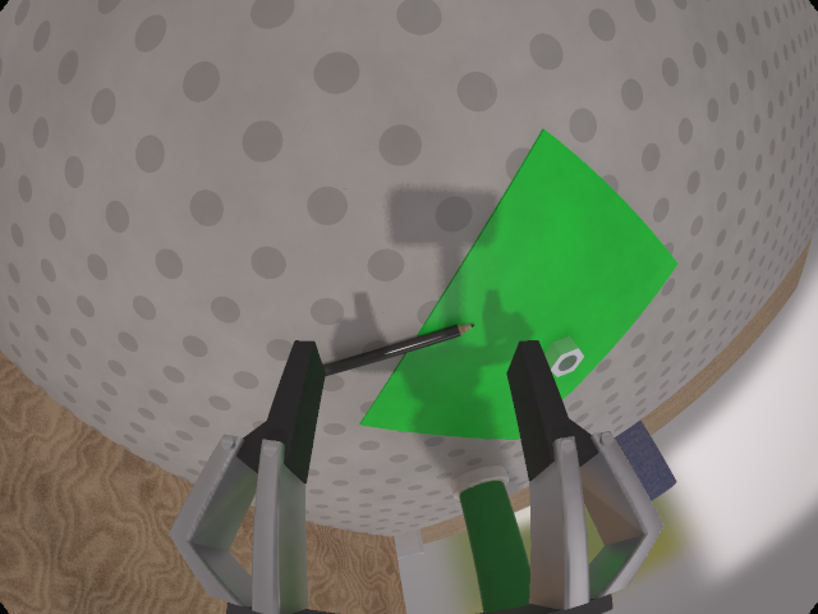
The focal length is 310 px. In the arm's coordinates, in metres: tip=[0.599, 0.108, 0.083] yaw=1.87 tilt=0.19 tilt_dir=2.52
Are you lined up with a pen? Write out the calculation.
Pen: at (396, 349)
Going straight down, the gripper lands at: (392, 256)
Error right in the image ≈ 0.000 m
Error up in the image ≈ -0.068 m
Image right, in the arm's axes = (cos(yaw), sin(yaw)) = (cos(1.87), sin(1.87)) = (-0.295, 0.956)
Image up, in the arm's axes = (-sin(yaw), cos(yaw)) = (-0.956, -0.295)
Move = error right * image right + error up * image up = 0.000 * (-0.295, 0.956) + (-0.068) * (-0.956, -0.295) = (0.065, 0.020) m
New position = tip + move = (0.599, 0.108) + (0.065, 0.020) = (0.664, 0.128) m
Length of the move = sqrt(0.065^2 + 0.020^2) = 0.068 m
Lined up (within 0.02 m)? 0.068 >= 0.02, so no
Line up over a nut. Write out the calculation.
Nut: at (560, 352)
Going straight down, the gripper lands at: (392, 256)
Error right in the image ≈ 0.141 m
Error up in the image ≈ -0.090 m
Image right, in the arm's axes = (cos(yaw), sin(yaw)) = (cos(1.87), sin(1.87)) = (-0.295, 0.956)
Image up, in the arm's axes = (-sin(yaw), cos(yaw)) = (-0.956, -0.295)
Move = error right * image right + error up * image up = 0.141 * (-0.295, 0.956) + (-0.090) * (-0.956, -0.295) = (0.044, 0.161) m
New position = tip + move = (0.599, 0.108) + (0.044, 0.161) = (0.643, 0.269) m
Length of the move = sqrt(0.044^2 + 0.161^2) = 0.167 m
Lined up before moving (within 0.02 m)? 0.167 >= 0.02, so no
